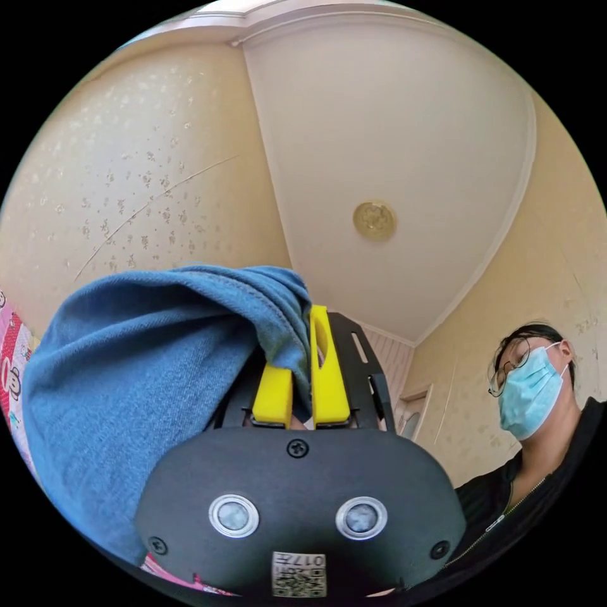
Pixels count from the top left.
Query: What distance separates the spot at pixel [319, 150] from the camera?
Result: 1.39 m.
Query: Q: distance between the spot at pixel [409, 174] and the spot at pixel [377, 165]?
Result: 0.32 m.
Query: is the spot at pixel [437, 171] further away than 0.5 m from cam
Result: Yes.
Query: the depth at the spot at pixel [220, 210]?
Result: 1.41 m.
Query: Can you tell how much farther the camera is from the spot at pixel [350, 205] than from the spot at pixel [409, 174]?
Result: 0.55 m.
Query: Could you check if the spot at pixel [377, 165] is closer to the camera than 0.7 m?
Result: No.
Query: Need depth of the spot at pixel [176, 246] from the camera.
Result: 1.14 m.
Query: I need the actual distance from the spot at pixel [437, 171] to the spot at pixel [176, 246], not the on-screen one.
Result: 2.37 m.
